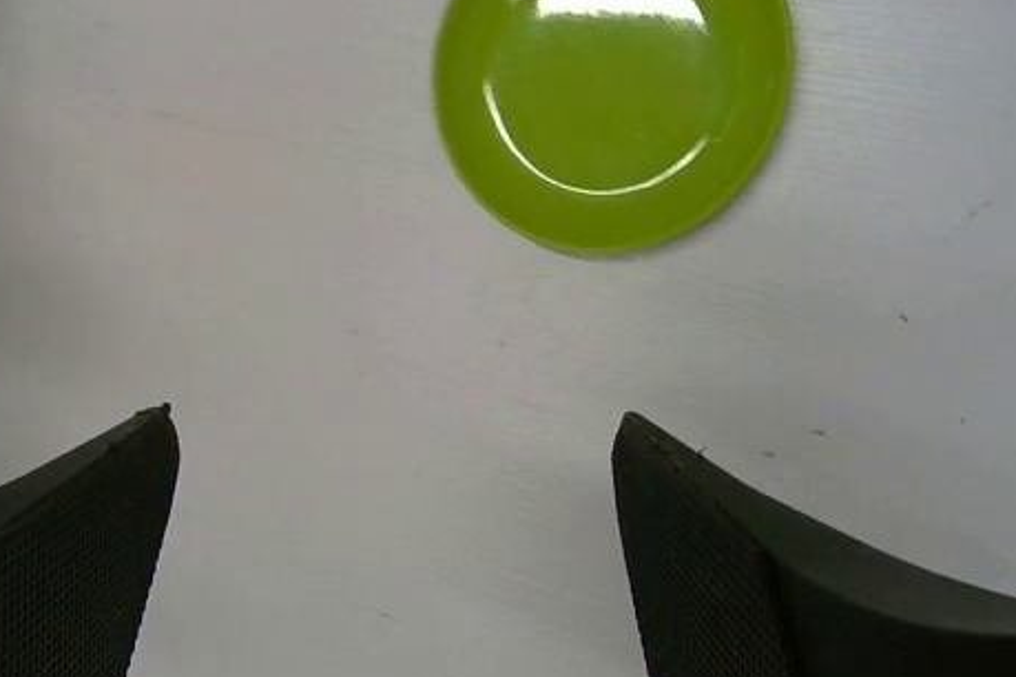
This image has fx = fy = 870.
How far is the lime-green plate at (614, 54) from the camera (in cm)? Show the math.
Actual size: about 15.0 cm
Edge pixels: (434, 67), (791, 67)
Apparent size = 791 - 434 = 357 px
Depth = focal length * actual size / apparent size = 870 * 15.0 / 357 = 36.6 cm
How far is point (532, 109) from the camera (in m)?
0.39
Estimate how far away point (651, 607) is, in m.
0.12
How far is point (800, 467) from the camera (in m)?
0.37
